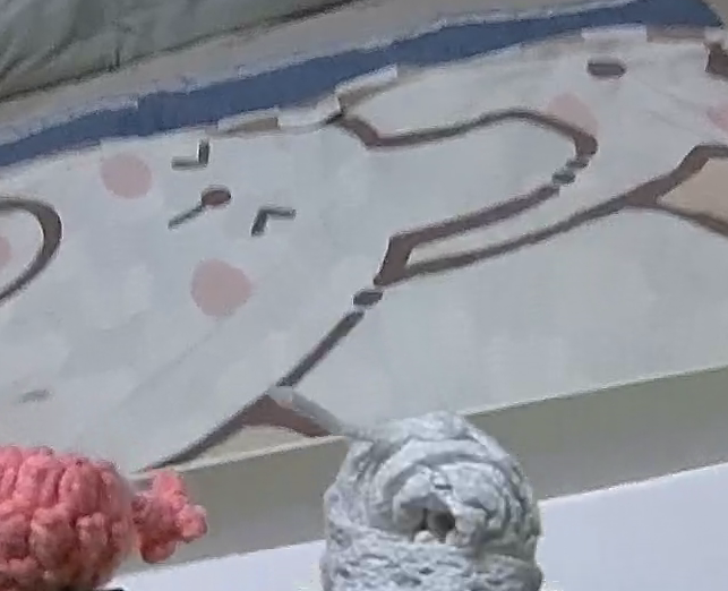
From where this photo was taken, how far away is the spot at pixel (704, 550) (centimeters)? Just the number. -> 26.2
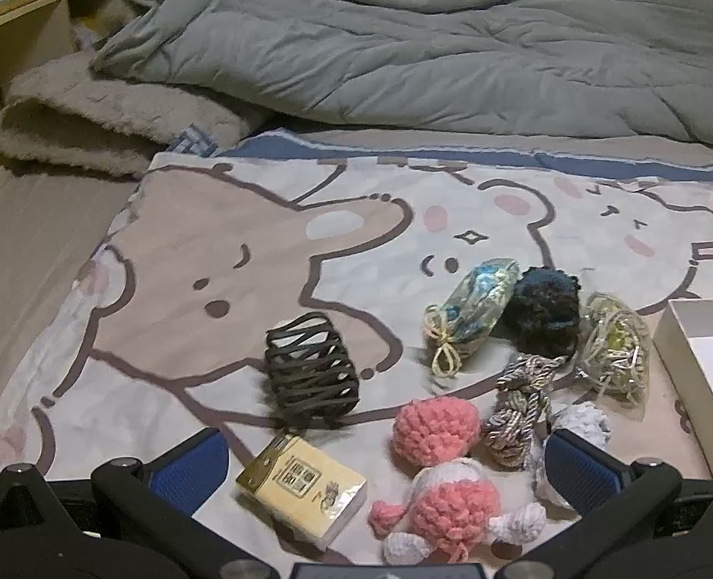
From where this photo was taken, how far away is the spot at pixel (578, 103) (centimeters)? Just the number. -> 76.9
